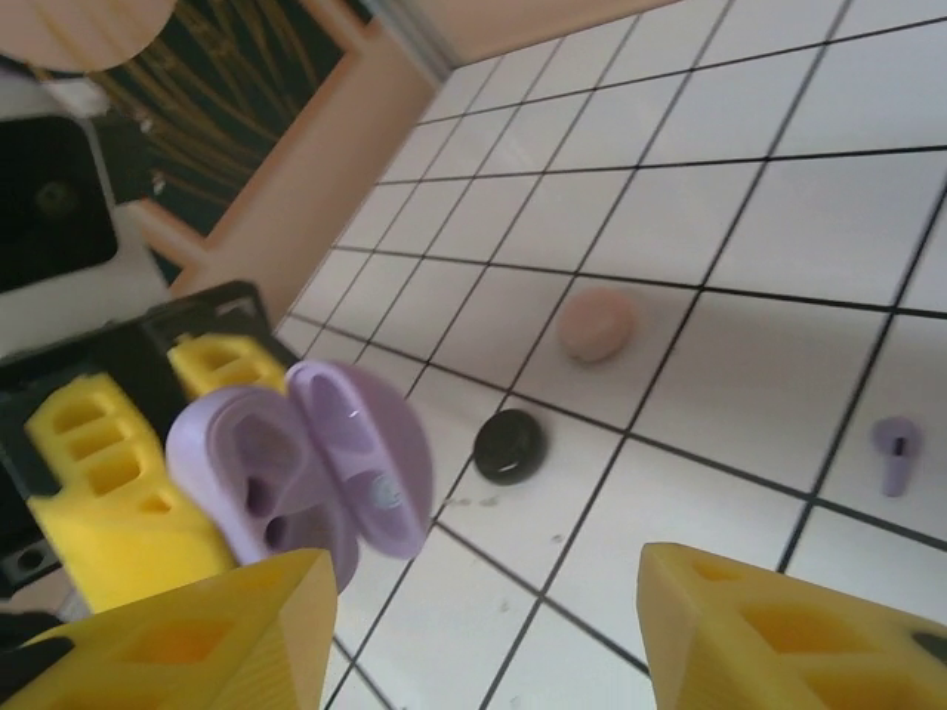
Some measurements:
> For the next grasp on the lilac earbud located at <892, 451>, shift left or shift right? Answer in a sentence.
Relative to the gripper, the lilac earbud located at <892, 451> is on the right.
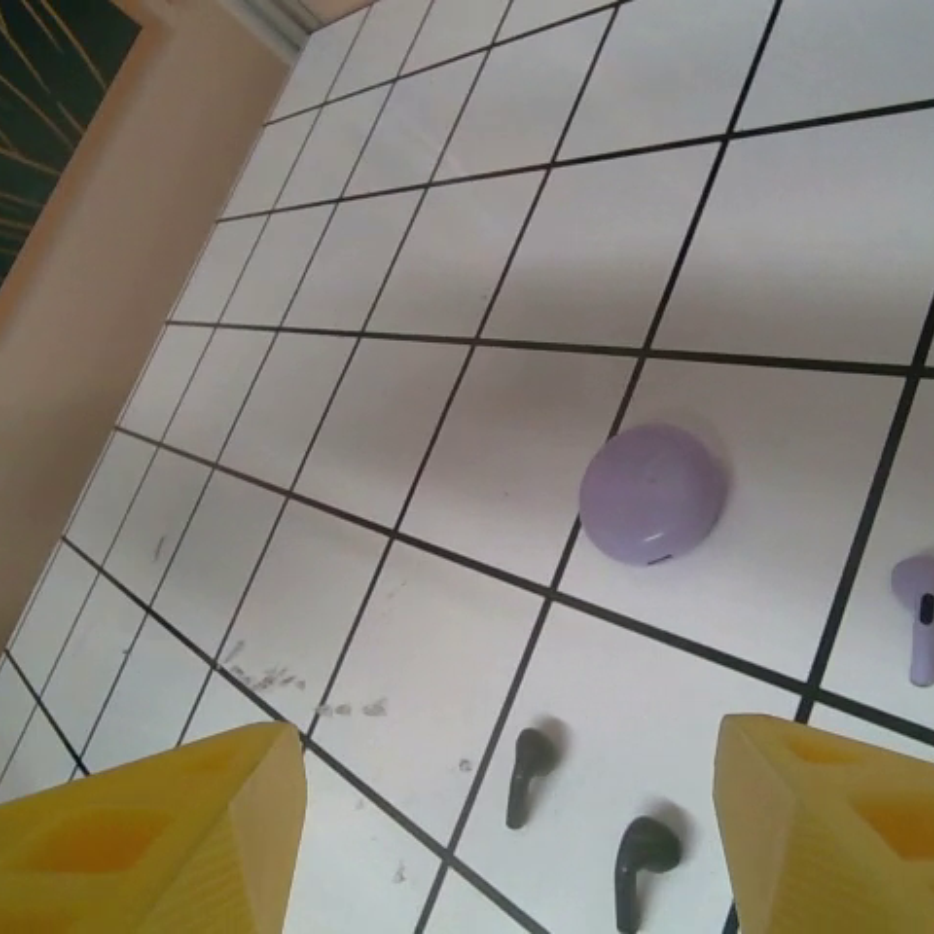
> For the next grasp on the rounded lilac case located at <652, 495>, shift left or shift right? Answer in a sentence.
Relative to the gripper, the rounded lilac case located at <652, 495> is on the right.
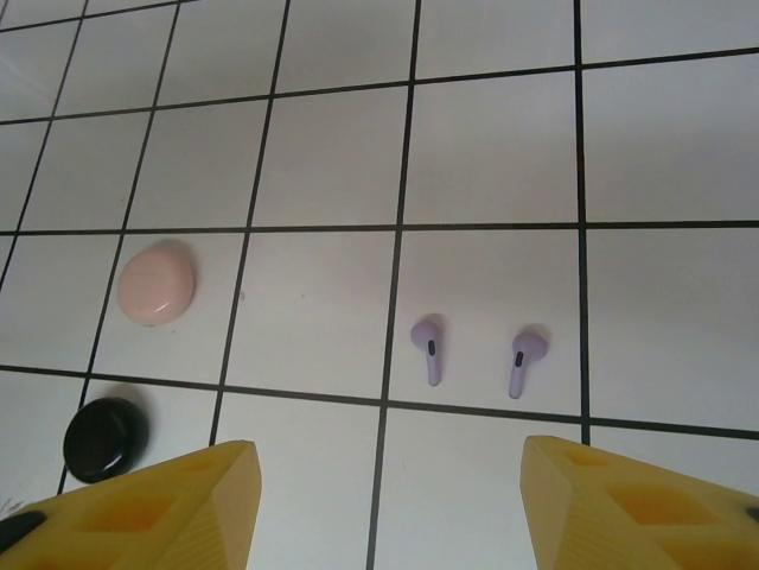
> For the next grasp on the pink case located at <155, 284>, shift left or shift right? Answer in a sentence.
Relative to the gripper, the pink case located at <155, 284> is on the left.
